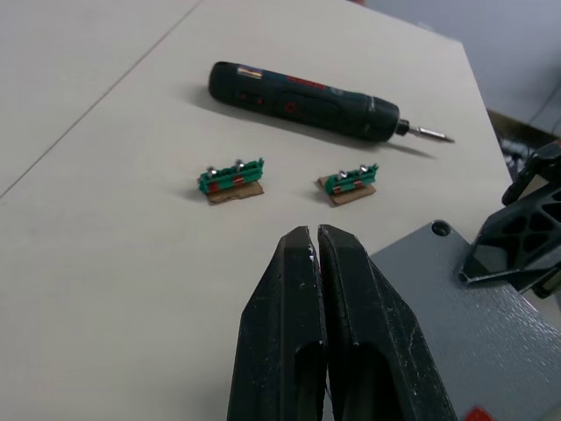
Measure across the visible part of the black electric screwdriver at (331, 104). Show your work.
True span ~ 3.5 cm
Edge pixels: (326, 128), (336, 89)
Apparent span = sqrt((336 - 326)**2 + (128 - 89)**2) = 40 px
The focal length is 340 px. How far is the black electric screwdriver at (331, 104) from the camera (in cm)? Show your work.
Distance = focal length * true span / apparent span = 340 * 3.5 / 40 = 29.8 cm
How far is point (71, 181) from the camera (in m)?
0.22
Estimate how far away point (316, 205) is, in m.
0.26
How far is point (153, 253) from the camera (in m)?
0.20
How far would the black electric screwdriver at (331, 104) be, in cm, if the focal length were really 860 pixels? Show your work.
Distance = focal length * true span / apparent span = 860 * 3.5 / 40 = 75.2 cm
